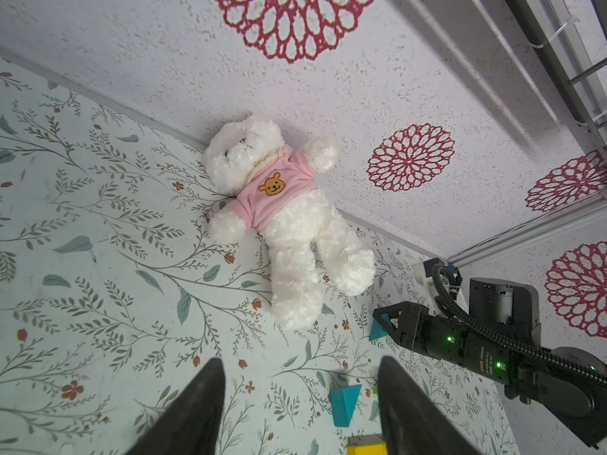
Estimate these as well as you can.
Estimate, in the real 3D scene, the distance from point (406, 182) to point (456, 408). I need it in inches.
About 17.1 inches, straight-line.

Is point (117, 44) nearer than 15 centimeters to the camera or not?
No.

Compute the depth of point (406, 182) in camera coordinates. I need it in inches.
About 21.9 inches.

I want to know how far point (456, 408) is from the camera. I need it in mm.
The camera is 495 millimeters from point (456, 408).

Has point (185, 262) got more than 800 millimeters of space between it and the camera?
No.

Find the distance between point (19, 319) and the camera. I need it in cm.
That's 22.9 centimeters.

